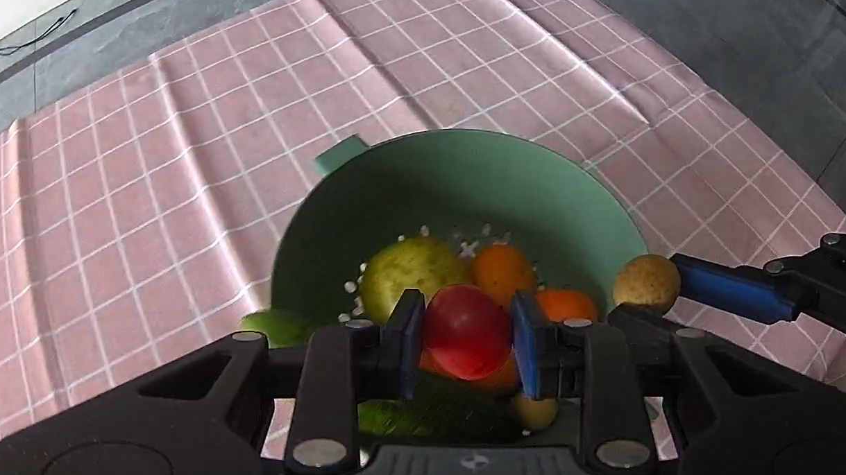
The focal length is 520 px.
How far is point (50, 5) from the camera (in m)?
1.08
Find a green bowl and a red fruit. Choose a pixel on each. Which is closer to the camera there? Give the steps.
Green bowl: pixel (471, 168), depth ≈ 31.2 cm
Red fruit: pixel (468, 331), depth ≈ 13.6 cm
Depths: 13.6 < 31.2
Closer: red fruit
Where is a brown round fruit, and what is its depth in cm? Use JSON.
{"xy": [645, 282], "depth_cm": 17.2}
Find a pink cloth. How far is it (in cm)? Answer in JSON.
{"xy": [124, 202], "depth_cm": 33.2}
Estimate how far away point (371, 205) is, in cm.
30.1
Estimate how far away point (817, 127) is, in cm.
107.4
